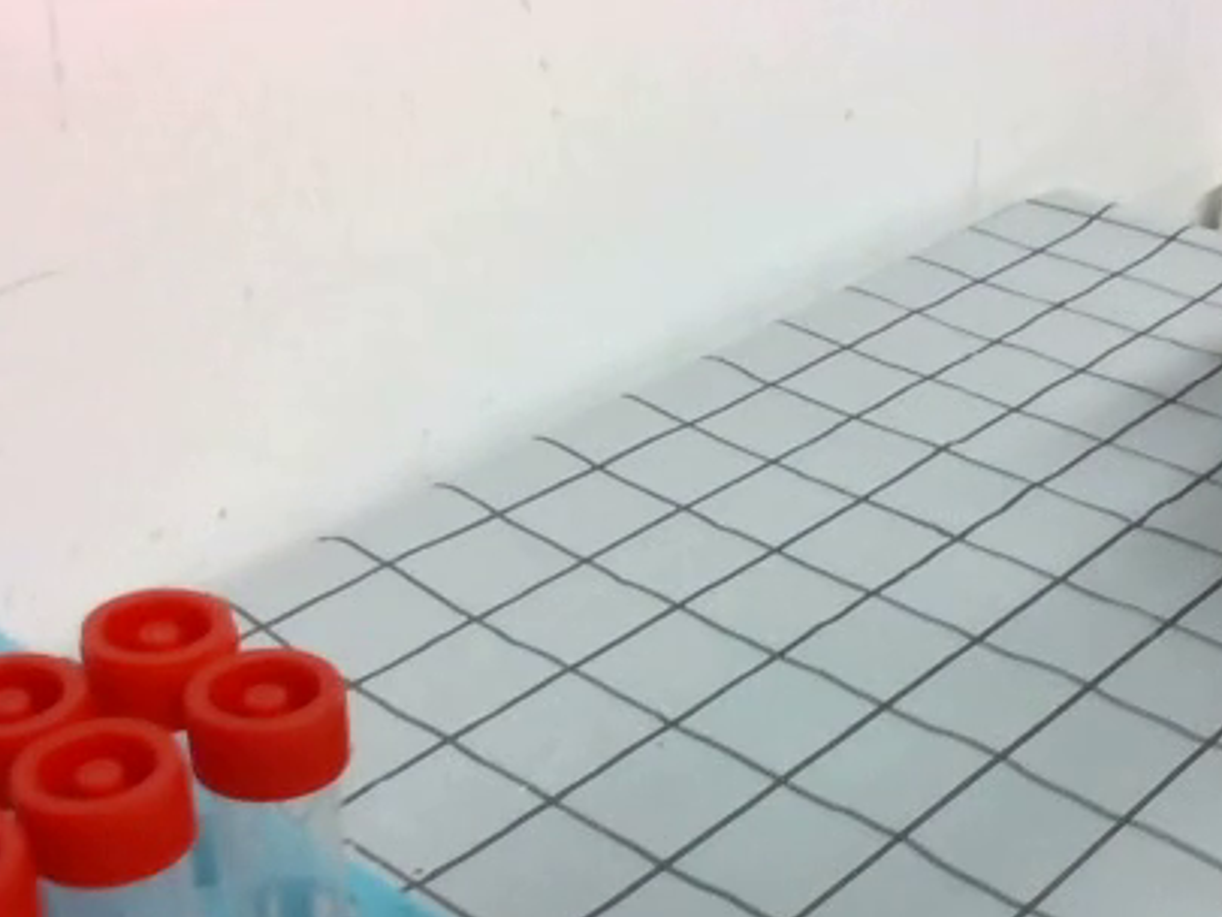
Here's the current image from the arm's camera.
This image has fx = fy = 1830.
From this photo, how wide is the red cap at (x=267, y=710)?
Just about 2.9 cm.
